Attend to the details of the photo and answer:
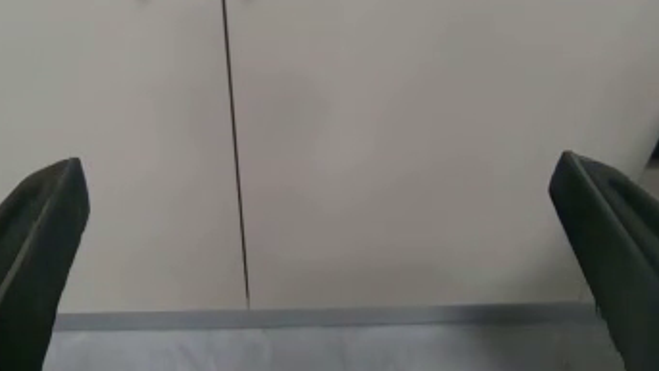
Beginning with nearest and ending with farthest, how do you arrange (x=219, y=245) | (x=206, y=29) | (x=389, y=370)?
(x=206, y=29) → (x=219, y=245) → (x=389, y=370)

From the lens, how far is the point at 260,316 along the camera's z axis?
83.4 cm

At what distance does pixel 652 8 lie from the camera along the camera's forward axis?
0.54 meters

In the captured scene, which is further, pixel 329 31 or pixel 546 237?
pixel 546 237

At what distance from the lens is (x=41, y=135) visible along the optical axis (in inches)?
21.72

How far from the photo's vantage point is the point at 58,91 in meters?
0.52

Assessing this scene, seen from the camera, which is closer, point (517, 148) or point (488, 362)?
point (517, 148)

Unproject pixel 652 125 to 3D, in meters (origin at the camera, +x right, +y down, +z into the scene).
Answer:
(0.302, -0.056, 0.622)

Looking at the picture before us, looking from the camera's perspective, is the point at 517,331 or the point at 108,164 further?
the point at 517,331

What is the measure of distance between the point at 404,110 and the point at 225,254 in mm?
254

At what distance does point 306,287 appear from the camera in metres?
0.73

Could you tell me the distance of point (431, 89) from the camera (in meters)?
0.57

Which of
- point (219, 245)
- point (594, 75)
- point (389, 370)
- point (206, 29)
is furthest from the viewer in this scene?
point (389, 370)

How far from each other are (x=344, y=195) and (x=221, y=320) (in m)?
0.30

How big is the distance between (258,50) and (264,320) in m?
0.43

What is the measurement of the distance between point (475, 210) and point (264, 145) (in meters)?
0.24

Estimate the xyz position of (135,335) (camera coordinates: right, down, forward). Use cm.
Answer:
(-26.2, 20.1, 82.2)

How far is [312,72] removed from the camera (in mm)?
541

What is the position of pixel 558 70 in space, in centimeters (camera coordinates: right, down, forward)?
(19.6, -10.0, 56.8)

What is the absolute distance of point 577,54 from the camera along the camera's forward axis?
55.9 cm

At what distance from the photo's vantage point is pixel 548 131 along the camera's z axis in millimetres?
612

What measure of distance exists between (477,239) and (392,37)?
27.7 cm
